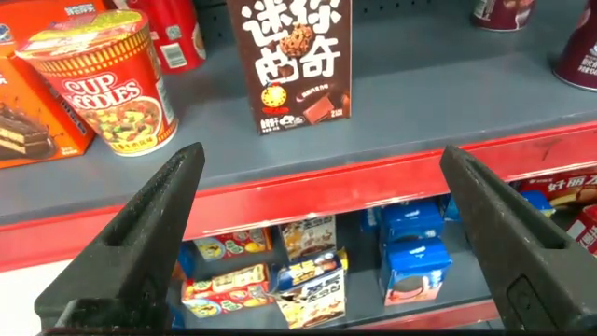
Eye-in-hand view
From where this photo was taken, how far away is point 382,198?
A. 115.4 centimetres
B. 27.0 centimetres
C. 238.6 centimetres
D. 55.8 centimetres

B.

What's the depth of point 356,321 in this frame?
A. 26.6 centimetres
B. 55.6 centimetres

B.

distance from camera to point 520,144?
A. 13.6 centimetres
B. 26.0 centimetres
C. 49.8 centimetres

B.

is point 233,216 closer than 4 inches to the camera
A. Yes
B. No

B.

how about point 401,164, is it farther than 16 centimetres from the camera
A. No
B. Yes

B.

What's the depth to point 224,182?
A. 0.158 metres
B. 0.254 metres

B.

